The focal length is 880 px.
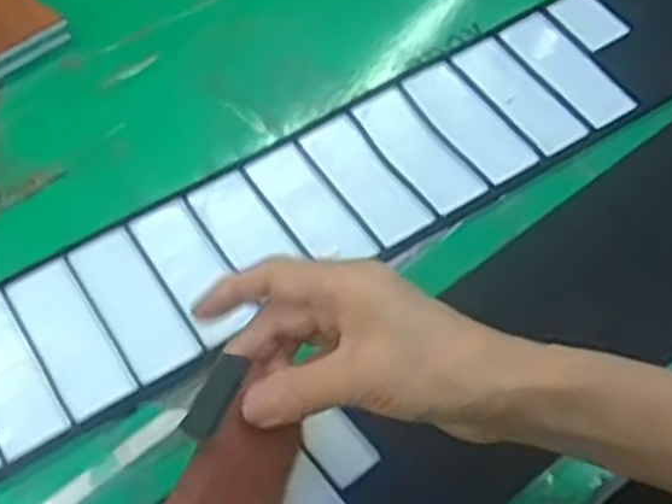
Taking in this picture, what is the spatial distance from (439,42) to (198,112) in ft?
0.517

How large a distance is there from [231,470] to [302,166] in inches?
8.30

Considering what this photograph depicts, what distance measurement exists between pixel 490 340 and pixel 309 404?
0.242ft

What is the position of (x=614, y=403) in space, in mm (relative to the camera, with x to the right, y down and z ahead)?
(102, 56, 341)

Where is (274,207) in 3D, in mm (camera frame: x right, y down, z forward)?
(-35, -25, 490)

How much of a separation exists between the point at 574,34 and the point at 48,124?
0.327 m

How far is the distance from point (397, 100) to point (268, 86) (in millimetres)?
79

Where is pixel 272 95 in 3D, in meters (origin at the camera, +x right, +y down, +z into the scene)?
(-0.040, -0.095, 0.535)

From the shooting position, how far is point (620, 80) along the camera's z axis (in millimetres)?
559

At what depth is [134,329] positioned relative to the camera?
17.62 inches

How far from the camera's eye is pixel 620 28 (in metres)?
0.574

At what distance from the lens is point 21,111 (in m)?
0.516

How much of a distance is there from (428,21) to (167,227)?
217 mm

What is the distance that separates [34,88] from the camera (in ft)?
1.724

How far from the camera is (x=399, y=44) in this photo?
557mm

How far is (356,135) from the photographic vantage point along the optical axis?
0.516m

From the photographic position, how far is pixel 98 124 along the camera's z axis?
52.1 centimetres

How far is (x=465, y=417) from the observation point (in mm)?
341
